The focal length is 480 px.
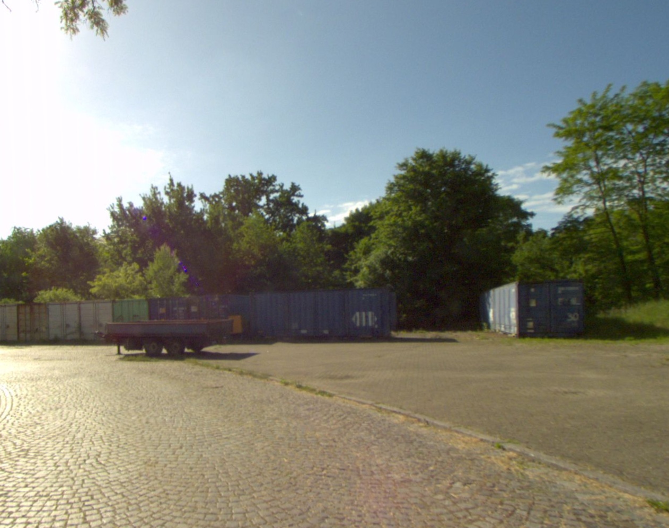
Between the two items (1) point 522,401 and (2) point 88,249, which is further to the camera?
(2) point 88,249

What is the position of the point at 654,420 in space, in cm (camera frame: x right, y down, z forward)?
(450, 233, 800)

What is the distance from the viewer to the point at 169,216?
46733mm

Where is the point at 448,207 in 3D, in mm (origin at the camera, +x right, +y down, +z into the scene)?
(7711, -3887, 38406)

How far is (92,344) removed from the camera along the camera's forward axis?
25.4m

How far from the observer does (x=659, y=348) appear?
765 inches

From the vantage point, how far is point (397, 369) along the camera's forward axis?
1444cm

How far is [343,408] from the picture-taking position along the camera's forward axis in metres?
8.63

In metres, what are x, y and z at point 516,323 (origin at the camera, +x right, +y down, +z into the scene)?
(8.06, 2.89, 24.61)

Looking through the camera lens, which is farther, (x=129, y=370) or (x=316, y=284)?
(x=316, y=284)

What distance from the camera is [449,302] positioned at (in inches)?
1613

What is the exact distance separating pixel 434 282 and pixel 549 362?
22779mm

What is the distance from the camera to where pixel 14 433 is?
6054mm

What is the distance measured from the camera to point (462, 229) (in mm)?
43220

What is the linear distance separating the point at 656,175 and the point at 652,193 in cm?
560

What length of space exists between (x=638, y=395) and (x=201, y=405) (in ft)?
26.7

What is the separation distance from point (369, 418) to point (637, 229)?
110ft

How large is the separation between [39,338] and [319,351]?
19.3 metres

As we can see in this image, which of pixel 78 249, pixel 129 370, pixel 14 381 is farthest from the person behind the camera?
pixel 78 249

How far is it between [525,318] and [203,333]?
47.7ft

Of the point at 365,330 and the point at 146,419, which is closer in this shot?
the point at 146,419

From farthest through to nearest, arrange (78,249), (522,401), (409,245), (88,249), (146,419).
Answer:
(88,249)
(78,249)
(409,245)
(522,401)
(146,419)

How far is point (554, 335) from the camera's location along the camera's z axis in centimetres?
2352
